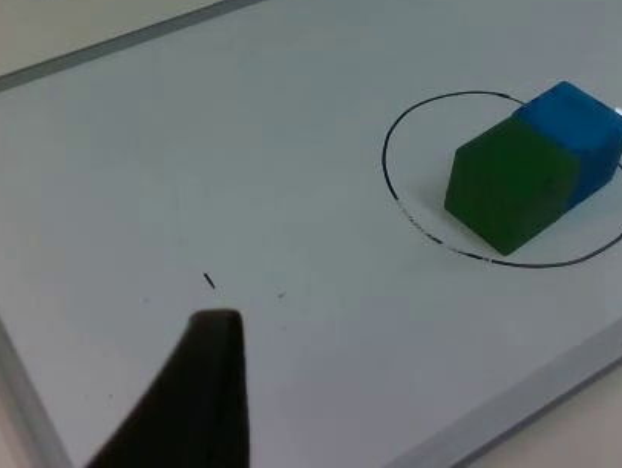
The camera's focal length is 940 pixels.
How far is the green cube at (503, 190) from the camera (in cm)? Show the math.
Actual size ≈ 6.6 cm
Edge pixels: (472, 230), (546, 137)
Size in the image = sqrt((546 - 472)^2 + (230 - 137)^2) = 119 px
Depth = focal length * actual size / size in the image = 940 * 6.6 / 119 = 52.1 cm
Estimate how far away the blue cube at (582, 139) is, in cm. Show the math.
Actual size ≈ 6.3 cm
Edge pixels: (551, 90), (608, 180)
Size in the image = sqrt((608 - 551)^2 + (180 - 90)^2) = 107 px
Depth = focal length * actual size / size in the image = 940 * 6.3 / 107 = 55.3 cm
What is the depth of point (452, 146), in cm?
59.2
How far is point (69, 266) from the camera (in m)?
0.519
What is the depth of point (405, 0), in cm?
72.2
